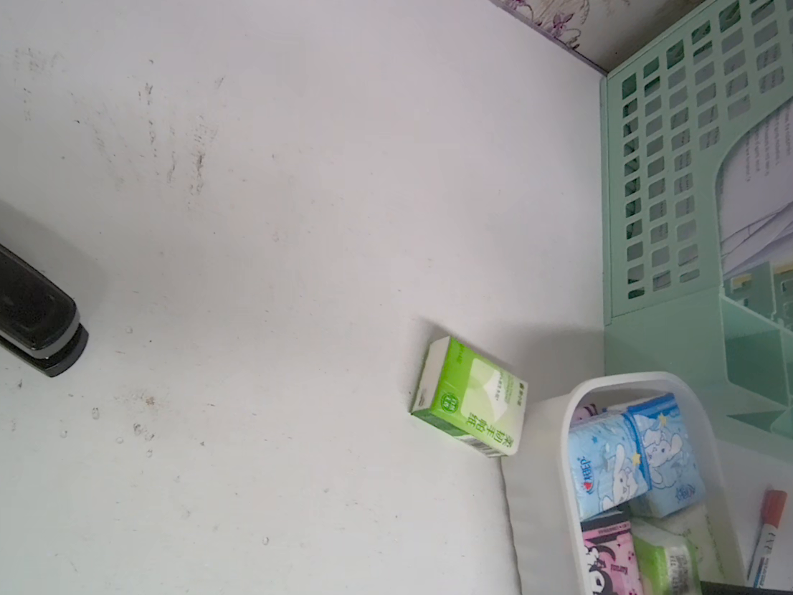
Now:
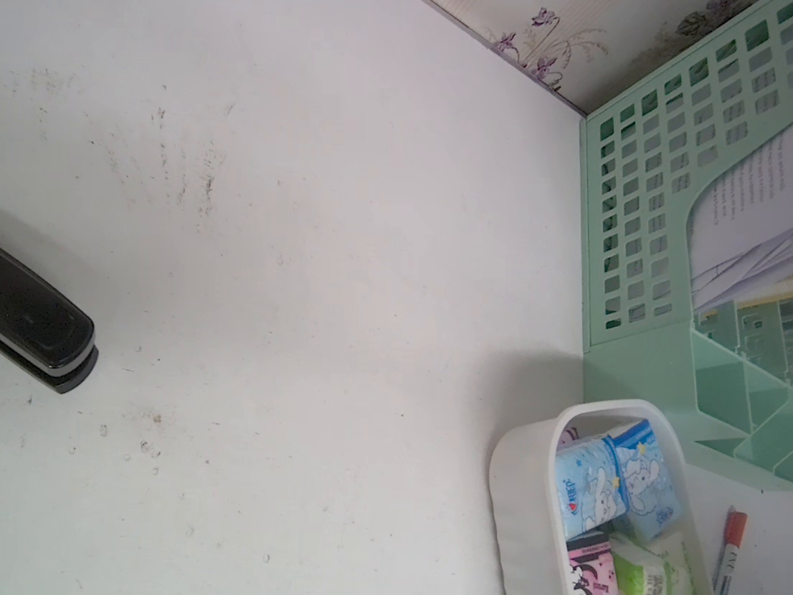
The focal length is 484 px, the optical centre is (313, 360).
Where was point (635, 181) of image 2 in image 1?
[660, 139]
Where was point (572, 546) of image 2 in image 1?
[587, 527]
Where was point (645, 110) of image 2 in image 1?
[671, 62]
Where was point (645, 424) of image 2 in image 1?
[669, 397]
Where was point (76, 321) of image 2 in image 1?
[56, 301]
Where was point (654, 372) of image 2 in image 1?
[679, 343]
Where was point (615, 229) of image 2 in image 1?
[638, 192]
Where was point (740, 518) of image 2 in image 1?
[779, 497]
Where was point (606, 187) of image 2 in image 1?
[629, 148]
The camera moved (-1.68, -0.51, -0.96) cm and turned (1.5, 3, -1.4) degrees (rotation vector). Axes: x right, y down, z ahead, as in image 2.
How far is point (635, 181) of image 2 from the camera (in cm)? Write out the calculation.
Same point in image 1: (660, 139)
Lens distortion: small, but non-square pixels can throw off triangulation
Depth by eye ≈ 46.2 cm
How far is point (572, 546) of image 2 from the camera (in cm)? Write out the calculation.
Same point in image 1: (587, 527)
Lens distortion: small, but non-square pixels can throw off triangulation
Depth by eye ≈ 32.5 cm
